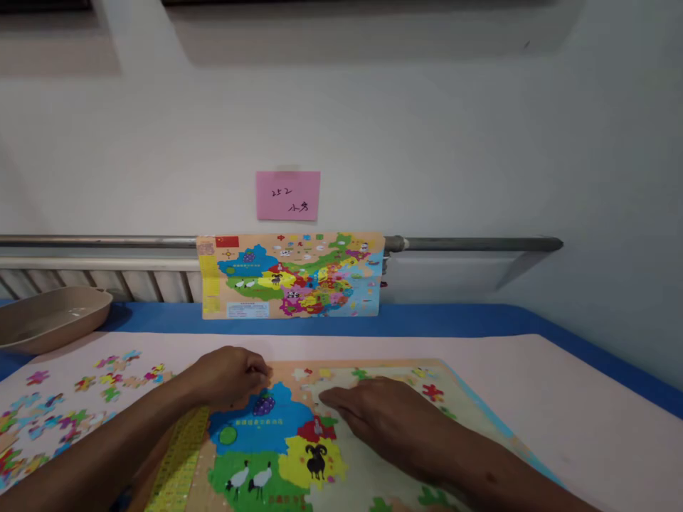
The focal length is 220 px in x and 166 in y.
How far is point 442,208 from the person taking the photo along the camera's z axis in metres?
1.927

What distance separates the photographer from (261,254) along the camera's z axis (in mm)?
485

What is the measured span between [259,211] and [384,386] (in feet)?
1.559

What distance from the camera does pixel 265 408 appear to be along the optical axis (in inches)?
11.85

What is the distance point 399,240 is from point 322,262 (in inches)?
7.19

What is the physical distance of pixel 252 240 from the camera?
1.555 feet

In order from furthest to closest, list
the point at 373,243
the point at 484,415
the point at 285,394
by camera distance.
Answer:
the point at 373,243
the point at 484,415
the point at 285,394

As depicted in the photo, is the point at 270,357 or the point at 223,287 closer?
the point at 270,357

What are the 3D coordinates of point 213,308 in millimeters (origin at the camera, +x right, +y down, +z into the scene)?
(-300, 170, 476)

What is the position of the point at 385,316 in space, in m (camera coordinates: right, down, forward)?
(0.100, 0.197, 0.602)

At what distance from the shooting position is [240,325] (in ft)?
1.609

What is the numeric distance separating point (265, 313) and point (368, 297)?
0.832 ft

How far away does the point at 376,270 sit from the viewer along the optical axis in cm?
56.8

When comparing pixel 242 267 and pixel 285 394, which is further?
pixel 242 267

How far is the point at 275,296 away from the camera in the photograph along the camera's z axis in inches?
20.03

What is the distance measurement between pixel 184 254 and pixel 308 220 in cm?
33.0

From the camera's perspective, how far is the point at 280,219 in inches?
20.90

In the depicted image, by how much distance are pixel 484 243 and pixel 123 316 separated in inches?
35.01

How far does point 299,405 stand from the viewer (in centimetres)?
31.8

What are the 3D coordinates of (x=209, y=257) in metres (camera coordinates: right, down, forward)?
(-0.297, 0.005, 0.457)

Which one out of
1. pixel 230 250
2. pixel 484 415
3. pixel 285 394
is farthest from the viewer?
pixel 230 250

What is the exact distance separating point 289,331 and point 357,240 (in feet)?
1.061

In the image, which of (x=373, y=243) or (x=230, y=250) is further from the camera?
(x=373, y=243)
